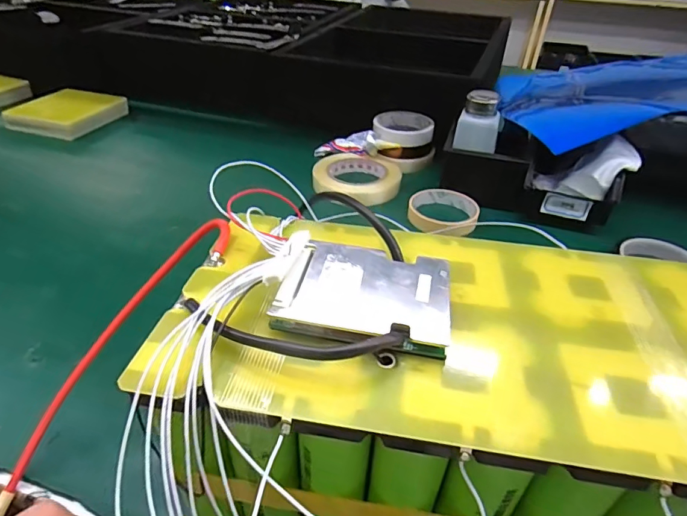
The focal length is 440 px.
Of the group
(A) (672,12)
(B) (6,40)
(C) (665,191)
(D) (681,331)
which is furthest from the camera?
(A) (672,12)

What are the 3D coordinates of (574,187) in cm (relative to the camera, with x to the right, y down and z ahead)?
(28.7, -8.7, 54.4)

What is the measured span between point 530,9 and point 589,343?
2.676m

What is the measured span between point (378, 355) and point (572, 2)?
278.8cm

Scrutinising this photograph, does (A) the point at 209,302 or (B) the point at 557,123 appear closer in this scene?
(A) the point at 209,302

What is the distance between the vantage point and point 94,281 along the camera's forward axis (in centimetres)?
46.5

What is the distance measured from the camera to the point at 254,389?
0.177 m

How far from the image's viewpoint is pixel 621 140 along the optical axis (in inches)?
21.44

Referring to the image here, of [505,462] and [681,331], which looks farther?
[681,331]

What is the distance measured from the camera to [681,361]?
7.59 inches

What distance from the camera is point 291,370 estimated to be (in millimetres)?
185

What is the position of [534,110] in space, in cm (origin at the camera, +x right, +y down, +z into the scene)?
(26.1, -20.2, 59.7)

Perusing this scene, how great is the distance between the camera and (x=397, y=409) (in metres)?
0.173

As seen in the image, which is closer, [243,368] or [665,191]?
[243,368]

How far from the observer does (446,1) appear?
2429mm

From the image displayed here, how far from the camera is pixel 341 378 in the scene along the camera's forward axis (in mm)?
183

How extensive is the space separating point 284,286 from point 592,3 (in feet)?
9.378

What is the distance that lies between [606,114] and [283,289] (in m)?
0.510

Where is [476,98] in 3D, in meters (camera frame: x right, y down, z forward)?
(0.162, -0.194, 0.532)

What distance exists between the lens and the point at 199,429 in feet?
0.577

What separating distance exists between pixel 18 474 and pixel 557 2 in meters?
2.805

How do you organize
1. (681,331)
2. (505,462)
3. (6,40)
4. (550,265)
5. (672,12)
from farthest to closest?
1. (672,12)
2. (6,40)
3. (550,265)
4. (681,331)
5. (505,462)
